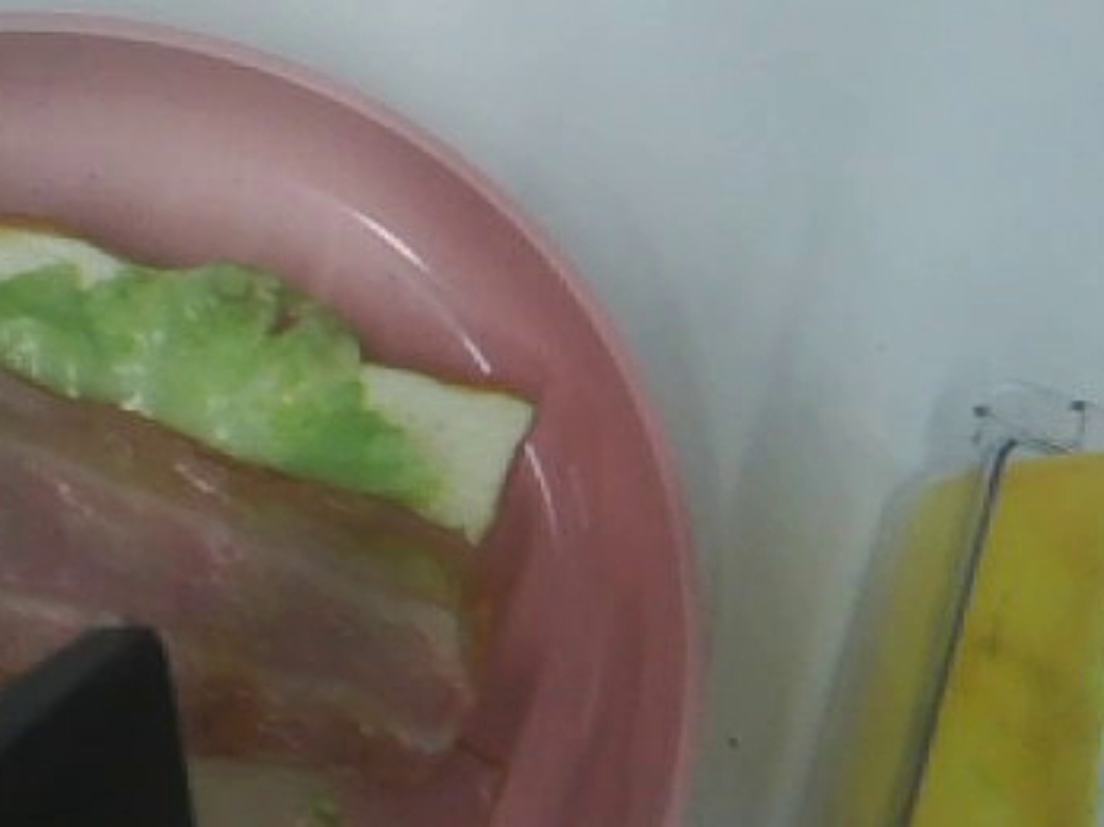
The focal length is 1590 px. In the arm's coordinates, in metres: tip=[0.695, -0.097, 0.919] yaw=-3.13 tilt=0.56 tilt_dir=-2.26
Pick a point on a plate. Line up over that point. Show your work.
Plate: pixel (176, 147)
Where the gripper would land: (394, 533)
Gap right in the picture ≈ -0.033 m
Gap up in the picture ≈ 0.066 m
Picture right, in the arm's axes = (cos(yaw), sin(yaw)) = (cos(-3.13), sin(-3.13)) = (-1.000, -0.012)
Picture up, in the arm's axes = (-sin(yaw), cos(yaw)) = (0.012, -1.000)
Move = gap right * picture right + gap up * picture up = -0.033 * (-1.000, -0.012) + 0.066 * (0.012, -1.000) = (0.034, -0.066) m
Goal = tip + move = (0.695, -0.097) + (0.034, -0.066) = (0.729, -0.163) m
Length of the move = sqrt(0.034^2 + (-0.066)^2) = 0.074 m
Already lined up (within 0.02 m)? 0.074 >= 0.02, so no
